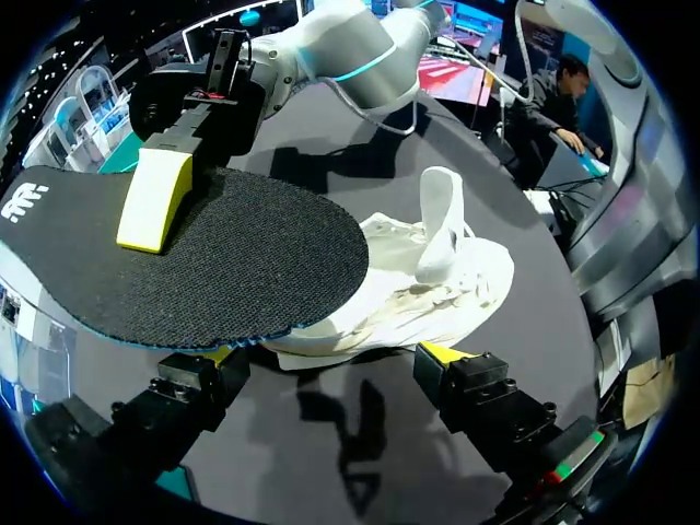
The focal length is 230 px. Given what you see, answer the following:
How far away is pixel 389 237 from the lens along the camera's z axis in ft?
0.57

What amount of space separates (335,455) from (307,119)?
0.64 meters

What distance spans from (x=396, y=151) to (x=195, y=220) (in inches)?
16.29

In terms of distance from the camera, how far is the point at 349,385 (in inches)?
8.26

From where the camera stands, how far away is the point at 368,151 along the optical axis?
40.5 centimetres

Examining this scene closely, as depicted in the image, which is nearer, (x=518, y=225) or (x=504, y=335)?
(x=504, y=335)

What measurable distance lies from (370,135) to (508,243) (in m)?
0.34

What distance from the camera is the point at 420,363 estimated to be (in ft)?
0.32

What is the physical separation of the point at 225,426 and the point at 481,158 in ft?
2.07

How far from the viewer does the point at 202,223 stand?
7.9 centimetres

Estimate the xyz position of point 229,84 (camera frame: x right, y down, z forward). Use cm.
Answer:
(-6.3, -9.9, 8.9)

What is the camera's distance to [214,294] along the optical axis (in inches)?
2.64

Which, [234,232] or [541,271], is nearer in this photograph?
[234,232]

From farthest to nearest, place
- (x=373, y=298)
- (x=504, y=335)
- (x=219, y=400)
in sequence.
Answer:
(x=504, y=335), (x=373, y=298), (x=219, y=400)

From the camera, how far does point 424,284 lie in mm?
144

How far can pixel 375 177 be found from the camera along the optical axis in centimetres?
36.2

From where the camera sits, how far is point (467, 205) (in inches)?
12.86

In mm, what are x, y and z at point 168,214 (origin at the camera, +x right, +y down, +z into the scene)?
(-64, -17, 66)

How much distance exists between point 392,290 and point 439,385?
0.228 feet

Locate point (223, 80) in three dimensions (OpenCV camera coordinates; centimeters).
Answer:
(-6.6, -10.0, 8.5)

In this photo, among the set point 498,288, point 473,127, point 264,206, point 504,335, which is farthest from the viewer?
point 473,127

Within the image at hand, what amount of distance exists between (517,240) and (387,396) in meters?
0.30
